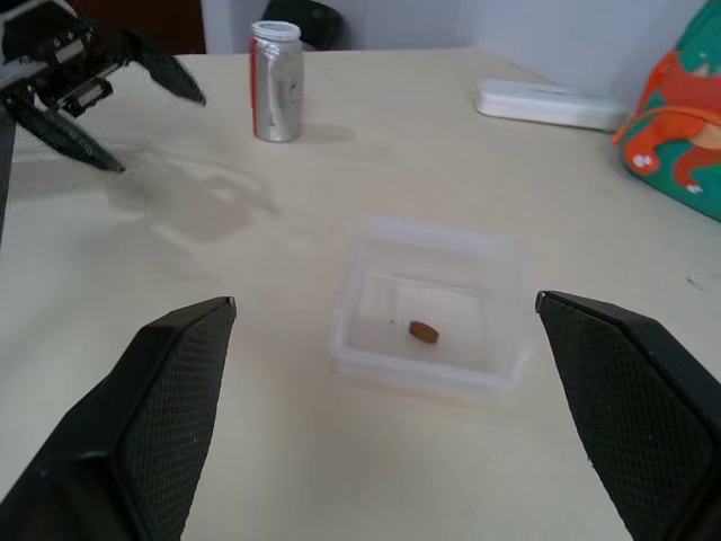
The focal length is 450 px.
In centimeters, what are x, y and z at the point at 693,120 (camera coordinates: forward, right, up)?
(44.8, 35.0, 14.6)

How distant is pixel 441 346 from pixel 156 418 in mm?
231

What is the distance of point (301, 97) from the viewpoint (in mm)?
463

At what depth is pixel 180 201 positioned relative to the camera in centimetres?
37.2

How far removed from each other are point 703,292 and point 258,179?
0.387m

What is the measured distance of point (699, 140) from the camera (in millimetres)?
442

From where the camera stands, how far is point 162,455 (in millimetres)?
64

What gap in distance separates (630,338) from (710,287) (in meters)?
0.376

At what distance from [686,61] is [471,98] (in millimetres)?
263

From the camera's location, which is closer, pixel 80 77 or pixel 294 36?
pixel 80 77

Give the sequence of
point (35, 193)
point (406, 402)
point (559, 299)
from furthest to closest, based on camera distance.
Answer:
point (35, 193) > point (406, 402) > point (559, 299)

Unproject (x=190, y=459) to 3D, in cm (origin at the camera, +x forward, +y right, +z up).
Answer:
(7.4, -2.7, -3.3)

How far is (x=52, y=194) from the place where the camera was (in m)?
0.358

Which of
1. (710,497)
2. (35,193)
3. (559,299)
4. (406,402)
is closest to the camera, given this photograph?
(710,497)

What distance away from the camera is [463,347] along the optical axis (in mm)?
278

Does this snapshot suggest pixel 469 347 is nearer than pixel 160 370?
No

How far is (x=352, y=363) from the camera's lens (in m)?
0.246

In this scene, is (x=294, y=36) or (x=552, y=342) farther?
(x=294, y=36)

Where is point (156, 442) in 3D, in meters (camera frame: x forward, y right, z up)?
(0.063, -0.028, -0.026)

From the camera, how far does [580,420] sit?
8.4cm

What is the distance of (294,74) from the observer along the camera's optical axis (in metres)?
0.439

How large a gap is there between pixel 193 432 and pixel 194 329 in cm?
1.7

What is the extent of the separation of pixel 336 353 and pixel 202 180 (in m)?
0.233
